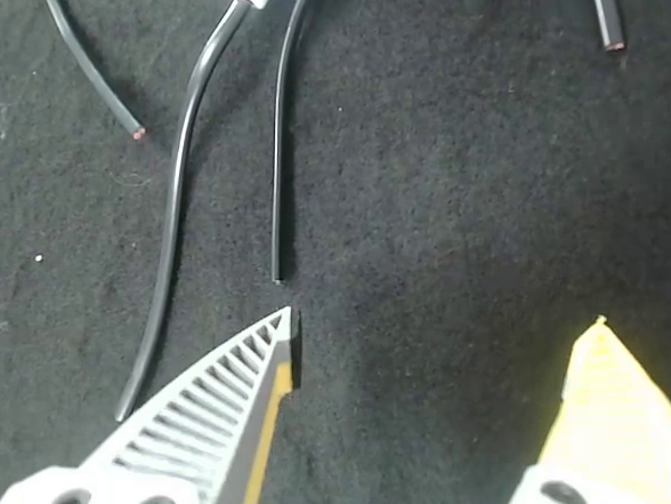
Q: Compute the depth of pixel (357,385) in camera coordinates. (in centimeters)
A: 14.1
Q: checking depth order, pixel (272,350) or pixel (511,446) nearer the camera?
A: pixel (272,350)
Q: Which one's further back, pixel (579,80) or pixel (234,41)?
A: pixel (234,41)
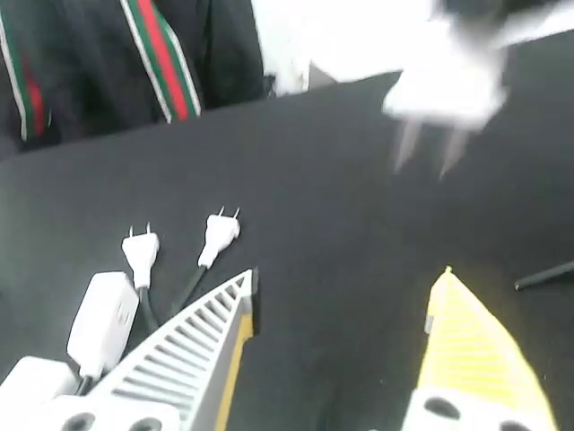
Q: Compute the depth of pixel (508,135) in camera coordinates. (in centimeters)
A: 41.8
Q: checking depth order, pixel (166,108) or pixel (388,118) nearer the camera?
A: pixel (388,118)
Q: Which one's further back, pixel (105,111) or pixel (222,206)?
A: pixel (105,111)
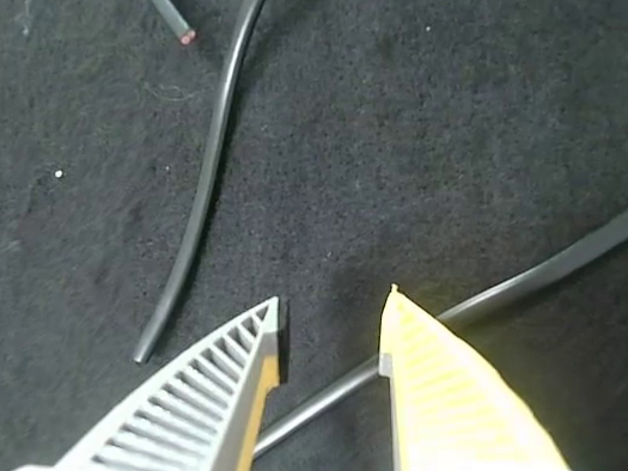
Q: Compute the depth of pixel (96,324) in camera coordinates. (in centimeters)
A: 15.6
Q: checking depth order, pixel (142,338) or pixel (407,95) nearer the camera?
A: pixel (407,95)
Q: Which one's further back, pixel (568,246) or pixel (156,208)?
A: pixel (156,208)
